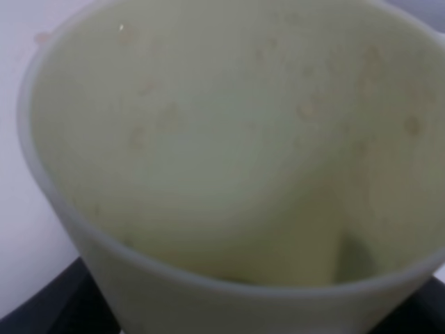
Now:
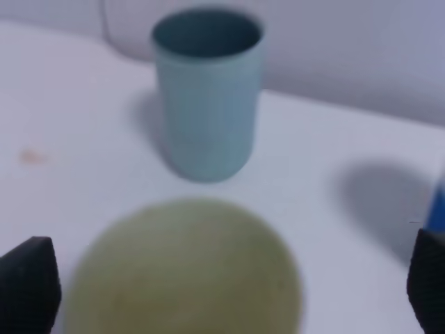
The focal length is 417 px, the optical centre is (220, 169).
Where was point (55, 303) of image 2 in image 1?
on the gripper
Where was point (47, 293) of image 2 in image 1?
on the gripper
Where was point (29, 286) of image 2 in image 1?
on the gripper
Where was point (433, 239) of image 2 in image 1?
on the gripper
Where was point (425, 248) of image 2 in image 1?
on the gripper
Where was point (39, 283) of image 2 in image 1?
on the gripper
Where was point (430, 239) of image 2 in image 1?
on the gripper
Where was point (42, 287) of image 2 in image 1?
on the gripper
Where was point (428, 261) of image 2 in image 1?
on the gripper
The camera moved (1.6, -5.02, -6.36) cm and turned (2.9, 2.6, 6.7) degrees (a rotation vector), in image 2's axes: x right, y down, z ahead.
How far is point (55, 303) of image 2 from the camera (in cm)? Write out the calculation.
Match in image 1: it moves with the camera, so can't triangulate
Depth ≈ 11.7 cm
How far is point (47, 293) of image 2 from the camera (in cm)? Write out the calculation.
Match in image 1: it moves with the camera, so can't triangulate
Depth ≈ 11.2 cm
